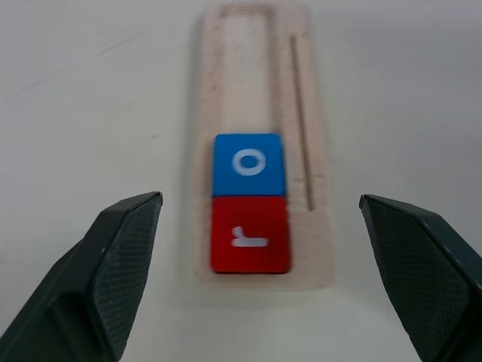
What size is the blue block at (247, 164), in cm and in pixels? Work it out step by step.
True span ≈ 3.2 cm
Edge pixels: (213, 165), (282, 164)
Apparent span = √((282 - 213)² + (165 - 164)²) = 69 px
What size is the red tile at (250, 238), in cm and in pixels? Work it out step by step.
True span ≈ 3.3 cm
Edge pixels: (250, 196), (250, 273)
Apparent span = 273 - 196 = 77 px
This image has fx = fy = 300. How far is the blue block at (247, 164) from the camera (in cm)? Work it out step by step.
Depth = focal length × true span / apparent span = 300 × 3.2 / 69 = 13.9 cm
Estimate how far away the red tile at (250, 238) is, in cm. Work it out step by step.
Depth = focal length × true span / apparent span = 300 × 3.3 / 77 = 12.9 cm
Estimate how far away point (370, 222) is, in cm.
9.7
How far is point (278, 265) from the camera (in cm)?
11.8
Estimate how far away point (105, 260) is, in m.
0.06
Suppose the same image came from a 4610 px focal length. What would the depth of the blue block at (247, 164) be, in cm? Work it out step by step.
Depth = focal length × true span / apparent span = 4610 × 3.2 / 69 = 213.8 cm
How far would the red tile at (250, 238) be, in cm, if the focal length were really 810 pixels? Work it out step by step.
Depth = focal length × true span / apparent span = 810 × 3.3 / 77 = 34.7 cm
